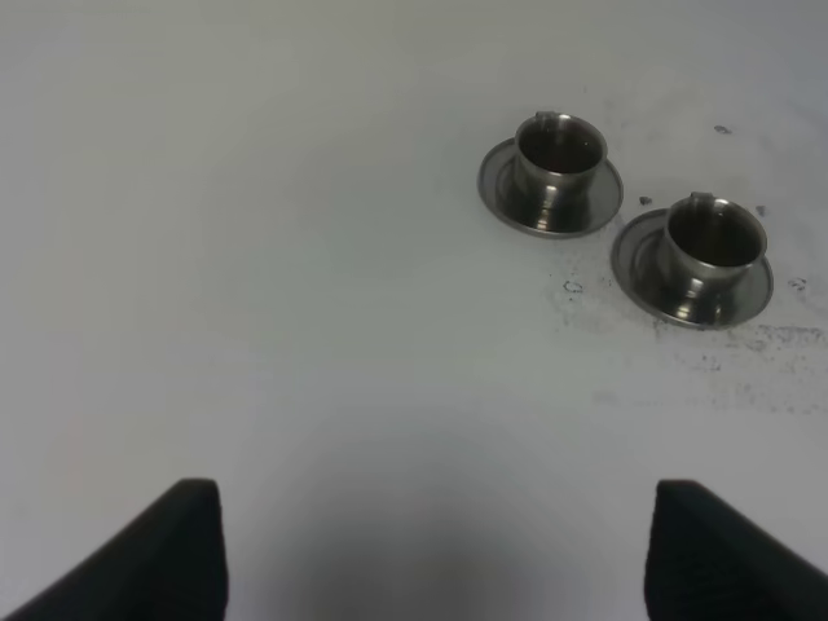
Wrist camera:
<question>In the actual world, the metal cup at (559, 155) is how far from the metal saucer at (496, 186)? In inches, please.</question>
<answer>Looks like 1.8 in.</answer>
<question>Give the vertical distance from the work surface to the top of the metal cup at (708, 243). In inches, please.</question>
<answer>It reaches 1.6 in.</answer>
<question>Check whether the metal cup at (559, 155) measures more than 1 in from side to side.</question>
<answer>Yep.</answer>
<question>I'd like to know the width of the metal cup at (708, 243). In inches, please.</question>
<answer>Looks like 2.4 in.</answer>
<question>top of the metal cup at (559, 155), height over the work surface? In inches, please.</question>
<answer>Its top is 1.6 in up.</answer>
